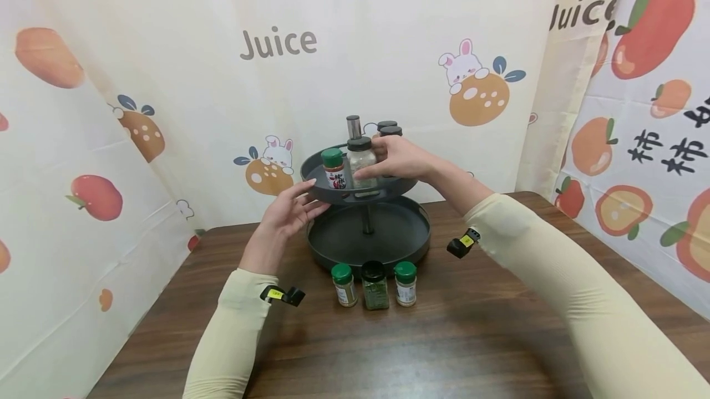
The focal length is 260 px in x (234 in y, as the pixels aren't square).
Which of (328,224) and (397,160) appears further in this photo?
(328,224)

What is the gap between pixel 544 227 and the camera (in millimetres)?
323

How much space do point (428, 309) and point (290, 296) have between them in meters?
0.26

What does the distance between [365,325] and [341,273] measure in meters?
0.12

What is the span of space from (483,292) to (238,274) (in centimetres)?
44.2

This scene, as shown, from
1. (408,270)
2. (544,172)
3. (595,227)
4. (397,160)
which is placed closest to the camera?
(397,160)

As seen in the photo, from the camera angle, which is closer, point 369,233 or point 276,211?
point 276,211

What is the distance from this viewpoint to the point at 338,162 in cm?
44.8

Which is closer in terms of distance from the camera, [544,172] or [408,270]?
[408,270]

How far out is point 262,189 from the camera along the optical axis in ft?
2.34

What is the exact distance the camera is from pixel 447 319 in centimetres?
45.8

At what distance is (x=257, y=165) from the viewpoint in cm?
67.0

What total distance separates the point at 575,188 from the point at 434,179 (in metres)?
0.47

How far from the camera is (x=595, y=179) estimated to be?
570 millimetres

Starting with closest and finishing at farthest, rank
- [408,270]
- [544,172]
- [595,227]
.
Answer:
1. [408,270]
2. [595,227]
3. [544,172]

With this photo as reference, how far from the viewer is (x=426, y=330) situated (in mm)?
447

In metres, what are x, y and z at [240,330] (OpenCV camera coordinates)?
(-0.158, 0.201, 0.356)

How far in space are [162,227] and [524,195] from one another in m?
0.96

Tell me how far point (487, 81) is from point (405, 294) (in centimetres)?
54.7

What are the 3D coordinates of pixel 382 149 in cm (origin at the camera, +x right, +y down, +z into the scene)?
(4.9, -10.1, 46.7)

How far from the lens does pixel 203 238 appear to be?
2.529 feet

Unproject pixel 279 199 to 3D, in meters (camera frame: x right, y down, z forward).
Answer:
(-0.128, -0.001, 0.435)

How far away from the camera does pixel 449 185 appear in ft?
1.22
